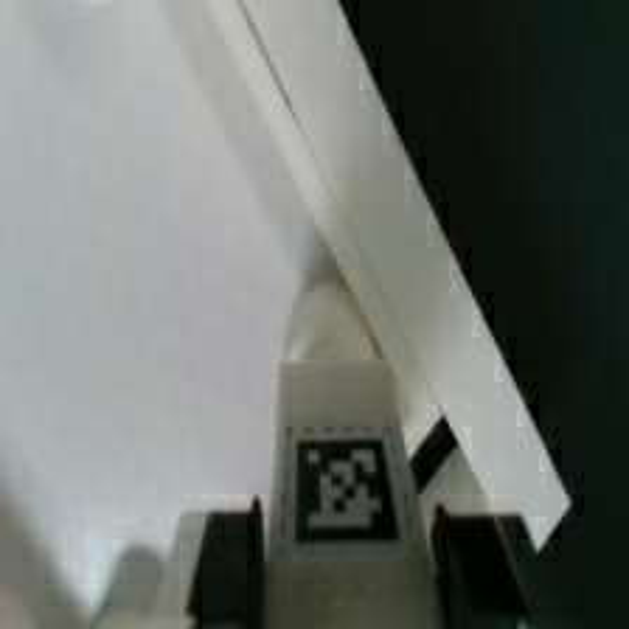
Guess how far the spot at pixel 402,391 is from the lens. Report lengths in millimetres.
143

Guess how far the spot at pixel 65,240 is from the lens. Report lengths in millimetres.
158

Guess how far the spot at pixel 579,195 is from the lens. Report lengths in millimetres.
160

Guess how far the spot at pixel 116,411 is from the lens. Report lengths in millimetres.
169

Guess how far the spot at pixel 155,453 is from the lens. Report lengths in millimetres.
172

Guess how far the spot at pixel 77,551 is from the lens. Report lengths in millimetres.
177

